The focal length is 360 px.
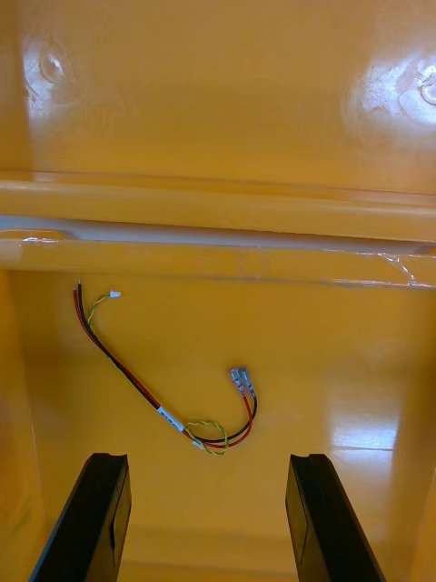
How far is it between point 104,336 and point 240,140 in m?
0.151

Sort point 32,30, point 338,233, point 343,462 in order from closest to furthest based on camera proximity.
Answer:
point 338,233 < point 32,30 < point 343,462

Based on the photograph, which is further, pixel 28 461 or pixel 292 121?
pixel 28 461

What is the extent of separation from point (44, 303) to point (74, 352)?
0.039 m

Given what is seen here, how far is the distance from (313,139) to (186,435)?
21.3 centimetres

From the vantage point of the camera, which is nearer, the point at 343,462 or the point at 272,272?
the point at 272,272

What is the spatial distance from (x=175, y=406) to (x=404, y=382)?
159 mm

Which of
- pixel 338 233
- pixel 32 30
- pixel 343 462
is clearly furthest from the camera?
pixel 343 462

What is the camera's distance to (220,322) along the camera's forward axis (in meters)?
0.236

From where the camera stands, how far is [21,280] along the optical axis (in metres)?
0.233

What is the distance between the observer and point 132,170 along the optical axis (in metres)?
0.210

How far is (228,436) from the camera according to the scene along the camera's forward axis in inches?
10.28

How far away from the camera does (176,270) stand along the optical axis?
16.0 cm

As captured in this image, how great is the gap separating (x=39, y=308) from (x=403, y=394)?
10.05 inches

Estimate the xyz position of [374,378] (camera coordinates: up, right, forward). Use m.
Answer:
(-0.060, 0.112, 0.243)

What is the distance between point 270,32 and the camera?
0.610ft

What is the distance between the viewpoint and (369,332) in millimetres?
233

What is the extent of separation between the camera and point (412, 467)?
10.41 inches

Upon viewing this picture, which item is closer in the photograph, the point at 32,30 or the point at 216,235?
the point at 216,235

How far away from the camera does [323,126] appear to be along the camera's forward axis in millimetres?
199

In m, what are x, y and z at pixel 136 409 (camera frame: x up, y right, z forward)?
(-0.086, -0.053, 0.259)

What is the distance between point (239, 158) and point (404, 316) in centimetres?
14.5

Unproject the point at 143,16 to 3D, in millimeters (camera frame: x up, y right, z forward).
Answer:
(144, -35, 187)
